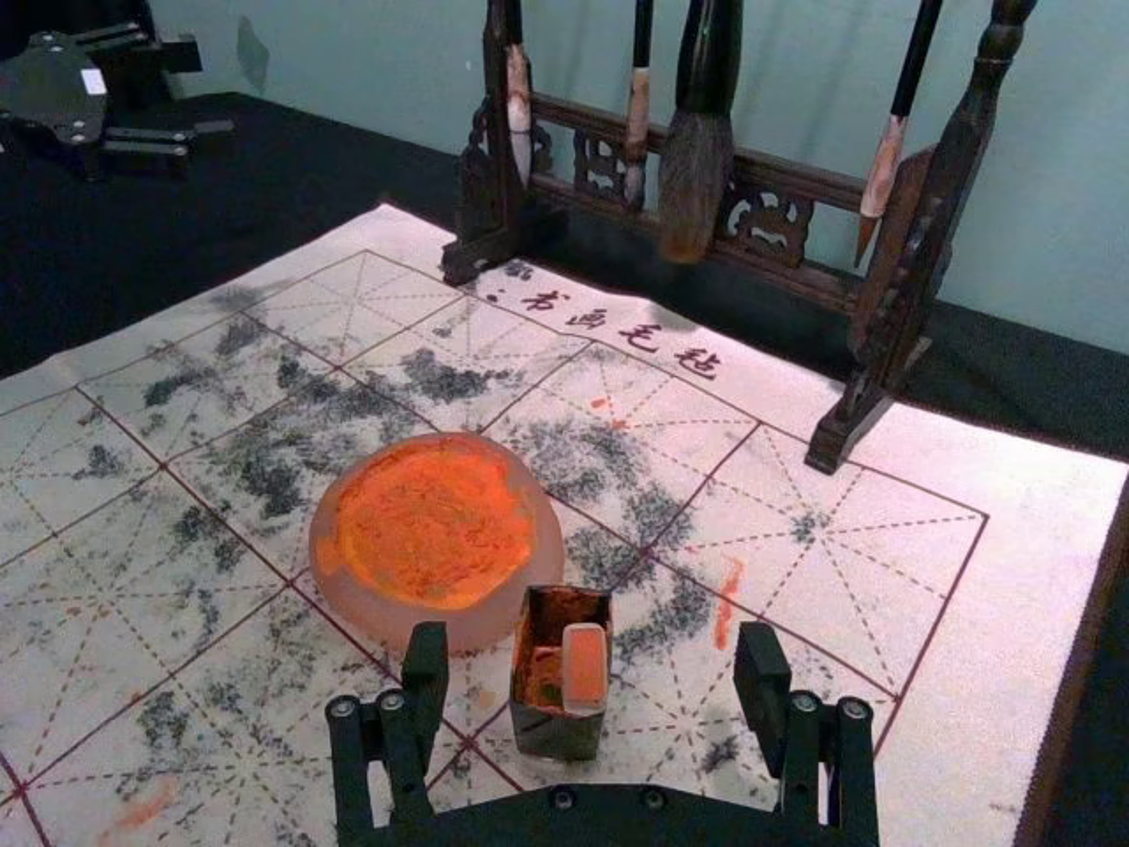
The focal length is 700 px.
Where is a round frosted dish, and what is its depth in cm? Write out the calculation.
Position in the image: (436, 528)
Opposite edges: (328, 601), (543, 493)
Size in pixels = sqrt((543 - 328)^2 + (601 - 493)^2) = 241 px
Actual size: about 8.7 cm
Distance from the camera = focal length * actual size / size in pixels = 700 * 8.7 / 241 = 25.3 cm
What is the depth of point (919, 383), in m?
0.326
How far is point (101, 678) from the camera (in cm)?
22.9
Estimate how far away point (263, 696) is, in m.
0.224
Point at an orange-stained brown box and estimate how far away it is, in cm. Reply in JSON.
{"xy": [551, 733], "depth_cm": 18.9}
